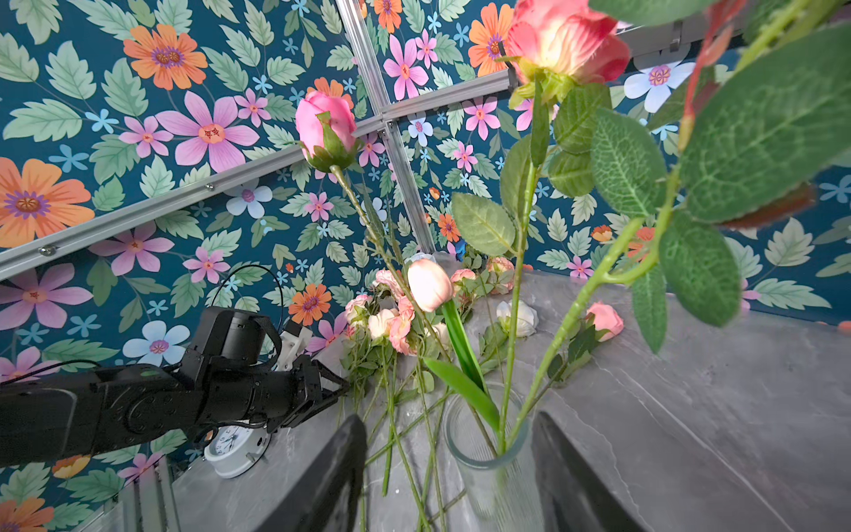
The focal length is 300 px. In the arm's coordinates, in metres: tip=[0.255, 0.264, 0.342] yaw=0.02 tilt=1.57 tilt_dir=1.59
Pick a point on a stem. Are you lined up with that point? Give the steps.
Stem: pixel (530, 176)
Spot straight below the gripper: below the picture
Gap right in the picture: about 0.072 m
Gap up in the picture: about 0.145 m
Picture right, in the arm's axes = (cos(yaw), sin(yaw)) = (cos(0.02), sin(0.02)) = (1.000, 0.020)
Picture up, in the arm's axes = (-sin(yaw), cos(yaw)) = (-0.020, 1.000)
Move = gap right * picture right + gap up * picture up = 0.072 * (1.000, 0.020) + 0.145 * (-0.020, 1.000) = (0.069, 0.146) m
Goal = tip + move = (0.255, 0.264) + (0.069, 0.146) = (0.324, 0.410) m
Length of the move = sqrt(0.069^2 + 0.146^2) = 0.161 m
Lined up (within 0.02 m)? 0.161 >= 0.02, so no
